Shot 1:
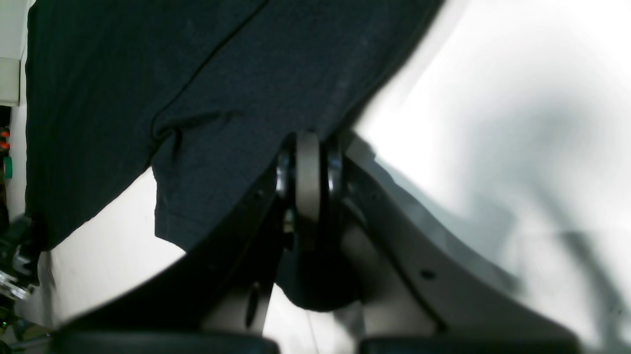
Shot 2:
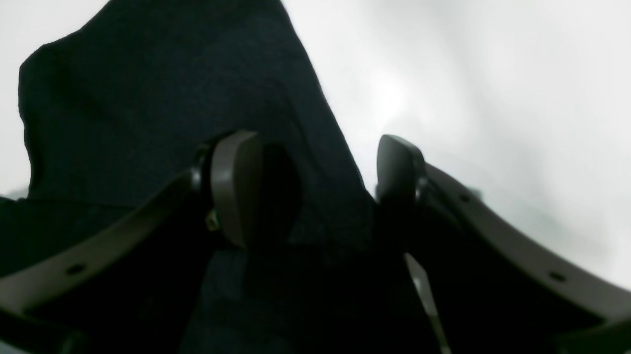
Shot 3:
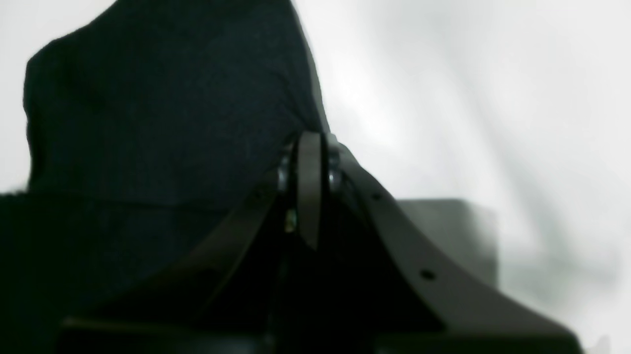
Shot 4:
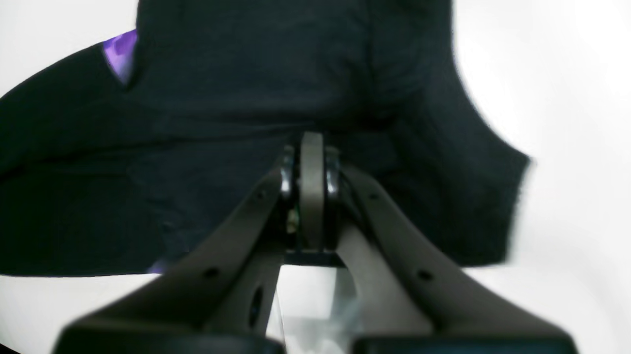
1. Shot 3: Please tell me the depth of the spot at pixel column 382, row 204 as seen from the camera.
Approx. 8 cm.
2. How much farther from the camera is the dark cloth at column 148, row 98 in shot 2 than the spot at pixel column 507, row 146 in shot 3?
3 cm.
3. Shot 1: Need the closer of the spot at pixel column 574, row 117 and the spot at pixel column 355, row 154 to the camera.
The spot at pixel column 574, row 117.
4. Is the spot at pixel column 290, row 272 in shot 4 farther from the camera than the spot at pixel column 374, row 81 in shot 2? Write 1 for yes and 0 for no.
1
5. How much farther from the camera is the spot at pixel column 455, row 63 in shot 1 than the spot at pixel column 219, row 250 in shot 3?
3 cm.
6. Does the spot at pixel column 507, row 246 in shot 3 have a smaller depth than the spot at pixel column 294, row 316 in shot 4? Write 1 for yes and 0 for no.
1
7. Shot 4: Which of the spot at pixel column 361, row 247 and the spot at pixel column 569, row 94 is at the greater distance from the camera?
The spot at pixel column 569, row 94.
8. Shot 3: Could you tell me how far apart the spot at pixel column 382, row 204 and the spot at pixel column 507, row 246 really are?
Approx. 6 cm.
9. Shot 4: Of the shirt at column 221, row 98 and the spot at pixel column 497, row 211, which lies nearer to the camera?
The spot at pixel column 497, row 211.
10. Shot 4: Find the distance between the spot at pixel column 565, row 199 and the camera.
Approx. 15 cm.
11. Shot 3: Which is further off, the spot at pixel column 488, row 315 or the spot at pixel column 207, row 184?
The spot at pixel column 207, row 184.
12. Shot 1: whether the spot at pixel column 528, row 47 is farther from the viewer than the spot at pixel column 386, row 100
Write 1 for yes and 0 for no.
0
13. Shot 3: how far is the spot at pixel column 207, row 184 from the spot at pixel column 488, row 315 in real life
Approx. 13 cm.
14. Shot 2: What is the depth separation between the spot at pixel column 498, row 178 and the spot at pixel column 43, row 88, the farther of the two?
Approx. 3 cm.
